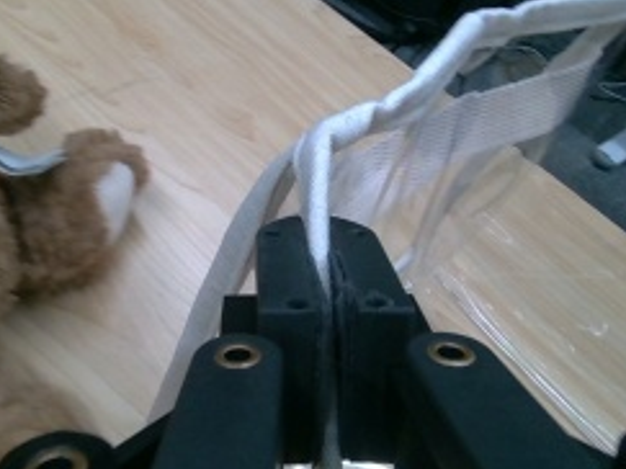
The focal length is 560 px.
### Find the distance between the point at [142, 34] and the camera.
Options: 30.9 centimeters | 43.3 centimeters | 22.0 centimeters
43.3 centimeters

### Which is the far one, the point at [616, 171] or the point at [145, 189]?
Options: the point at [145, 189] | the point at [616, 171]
the point at [616, 171]

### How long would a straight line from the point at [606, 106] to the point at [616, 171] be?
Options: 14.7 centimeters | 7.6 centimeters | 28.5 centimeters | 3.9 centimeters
28.5 centimeters

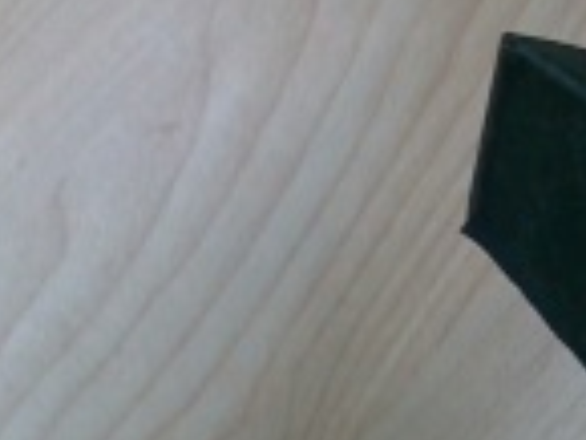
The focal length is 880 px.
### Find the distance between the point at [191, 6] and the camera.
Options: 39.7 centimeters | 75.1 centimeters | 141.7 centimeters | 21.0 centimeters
21.0 centimeters

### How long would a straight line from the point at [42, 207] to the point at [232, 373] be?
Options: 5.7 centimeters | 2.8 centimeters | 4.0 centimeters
5.7 centimeters

